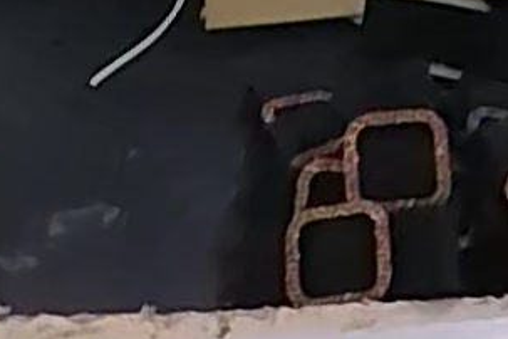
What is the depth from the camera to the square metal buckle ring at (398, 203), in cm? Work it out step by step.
Opposite edges: (343, 159), (451, 159)
Real span across the line of sight: about 2.9 cm
Apparent span = 451 - 343 = 108 px
Focal length: about 1110 px
Depth = focal length * real span / apparent span = 1110 * 2.9 / 108 = 29.8 cm
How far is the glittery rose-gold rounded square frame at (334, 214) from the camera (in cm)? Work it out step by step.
Opposite edges: (283, 253), (391, 253)
Real span across the line of sight: about 2.8 cm
Apparent span = 391 - 283 = 108 px
Depth = focal length * real span / apparent span = 1110 * 2.8 / 108 = 28.8 cm
